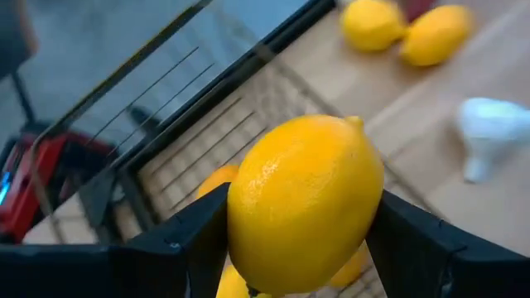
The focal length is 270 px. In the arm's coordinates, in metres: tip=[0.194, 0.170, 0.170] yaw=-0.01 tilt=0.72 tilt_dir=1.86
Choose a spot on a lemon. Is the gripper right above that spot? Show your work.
Lemon: pixel (305, 203)
Going straight down, the gripper lands at: (292, 198)
Error right in the picture ≈ 0.009 m
Error up in the picture ≈ -0.007 m
Picture right, in the arm's axes = (cos(yaw), sin(yaw)) = (cos(-0.01), sin(-0.01)) = (1.000, -0.010)
Picture up, in the arm's axes = (-sin(yaw), cos(yaw)) = (0.010, 1.000)
Move = error right × picture right + error up × picture up = 0.009 × (1.000, -0.010) + (-0.007) × (0.010, 1.000) = (0.009, -0.007) m
Goal = tip + move = (0.194, 0.170) + (0.009, -0.007) = (0.203, 0.163) m
Distance to move = √(0.009² + (-0.007)²) = 0.011 m
Lined up (within 0.02 m)? 0.011 < 0.02, so yes
